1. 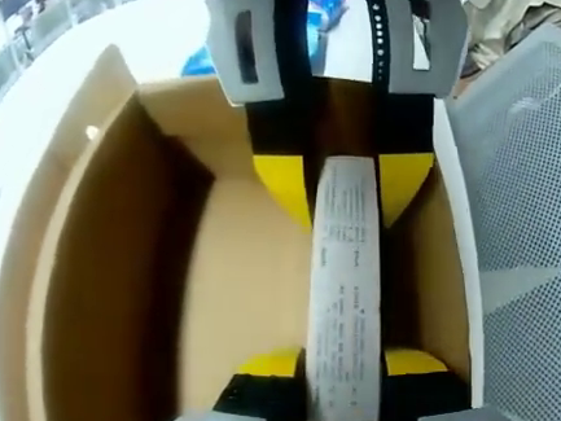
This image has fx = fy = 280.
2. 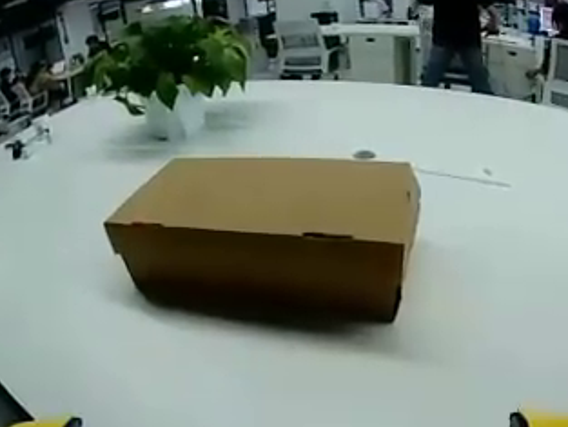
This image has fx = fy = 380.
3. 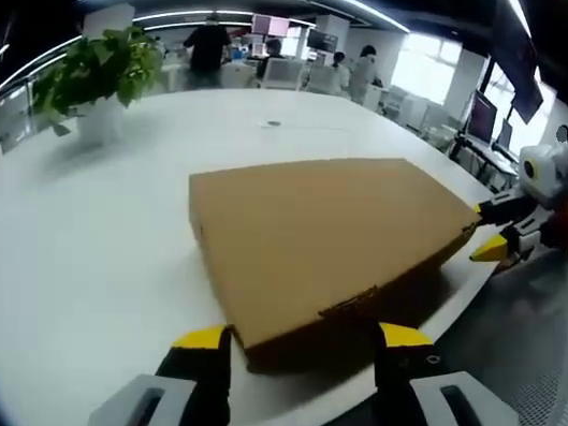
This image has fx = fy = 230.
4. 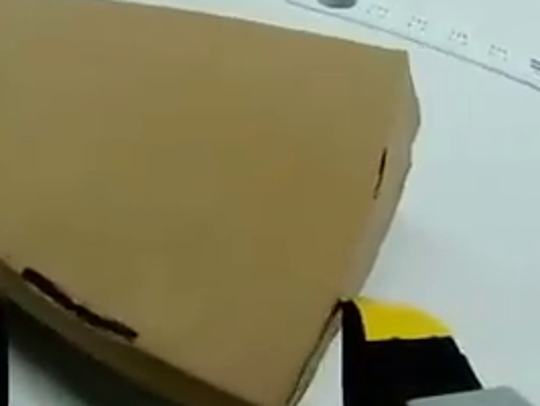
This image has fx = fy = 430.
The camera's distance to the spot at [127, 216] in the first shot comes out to 5.3 in.
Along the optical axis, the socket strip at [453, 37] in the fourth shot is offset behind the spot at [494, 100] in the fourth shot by 2.2 in.
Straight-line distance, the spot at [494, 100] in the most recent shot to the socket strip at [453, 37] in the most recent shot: 3.6 in.
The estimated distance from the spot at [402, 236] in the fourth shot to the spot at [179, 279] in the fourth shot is 6.1 in.
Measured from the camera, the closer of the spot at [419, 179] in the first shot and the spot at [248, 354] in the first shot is the spot at [419, 179] in the first shot.
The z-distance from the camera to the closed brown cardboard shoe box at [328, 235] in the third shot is 5.8 in.
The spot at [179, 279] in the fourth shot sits 4.4 in from the camera.
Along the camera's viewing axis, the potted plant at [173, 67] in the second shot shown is 29.5 in out.
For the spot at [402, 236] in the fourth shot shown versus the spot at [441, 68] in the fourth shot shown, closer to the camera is the spot at [402, 236] in the fourth shot shown.
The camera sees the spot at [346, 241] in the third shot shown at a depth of 5.7 in.
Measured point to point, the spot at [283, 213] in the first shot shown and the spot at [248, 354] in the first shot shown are 3.6 in apart.
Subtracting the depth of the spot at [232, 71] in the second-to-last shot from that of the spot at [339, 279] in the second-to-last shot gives -94.9 in.
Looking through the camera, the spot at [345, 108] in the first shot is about 5.0 in away.
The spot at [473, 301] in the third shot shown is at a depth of 8.8 in.
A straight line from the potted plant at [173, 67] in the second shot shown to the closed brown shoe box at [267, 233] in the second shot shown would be 23.0 in long.
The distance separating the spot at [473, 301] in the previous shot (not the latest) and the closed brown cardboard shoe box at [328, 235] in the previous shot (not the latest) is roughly 10.9 in.
